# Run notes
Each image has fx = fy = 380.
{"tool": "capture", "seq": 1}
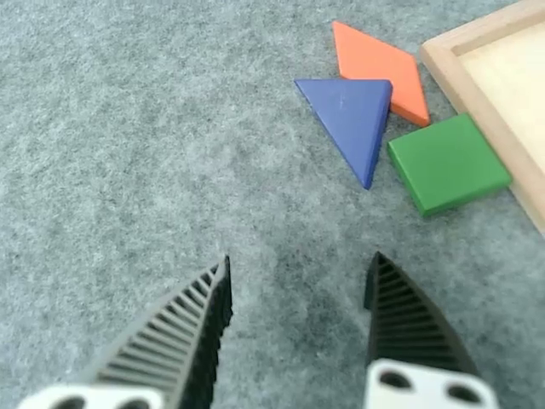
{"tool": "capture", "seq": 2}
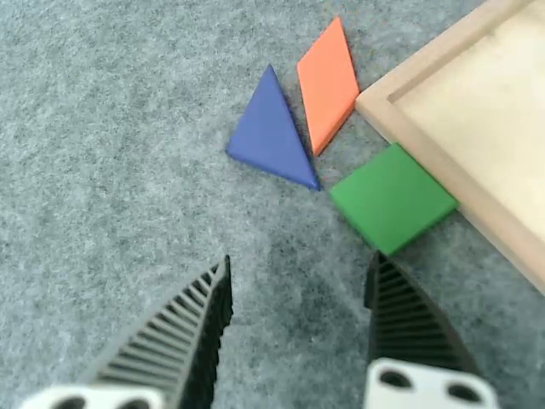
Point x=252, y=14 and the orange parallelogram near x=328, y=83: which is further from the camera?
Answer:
point x=252, y=14
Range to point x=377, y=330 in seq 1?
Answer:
9.4 cm
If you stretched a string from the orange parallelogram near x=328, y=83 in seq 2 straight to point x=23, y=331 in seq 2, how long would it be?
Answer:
17.8 cm
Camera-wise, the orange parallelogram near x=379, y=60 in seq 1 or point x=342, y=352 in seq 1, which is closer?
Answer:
point x=342, y=352 in seq 1
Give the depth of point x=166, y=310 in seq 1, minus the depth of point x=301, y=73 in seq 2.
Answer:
-7.8 cm
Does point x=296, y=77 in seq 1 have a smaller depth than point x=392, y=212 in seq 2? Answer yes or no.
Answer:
no
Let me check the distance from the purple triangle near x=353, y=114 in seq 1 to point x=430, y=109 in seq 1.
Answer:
3.7 cm
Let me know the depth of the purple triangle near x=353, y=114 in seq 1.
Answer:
17.3 cm
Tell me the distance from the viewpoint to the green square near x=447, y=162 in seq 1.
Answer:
15.8 cm
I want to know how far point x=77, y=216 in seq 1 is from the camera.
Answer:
19.6 cm
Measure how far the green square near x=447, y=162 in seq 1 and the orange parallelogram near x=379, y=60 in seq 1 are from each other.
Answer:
6.1 cm
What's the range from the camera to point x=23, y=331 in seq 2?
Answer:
17.3 cm
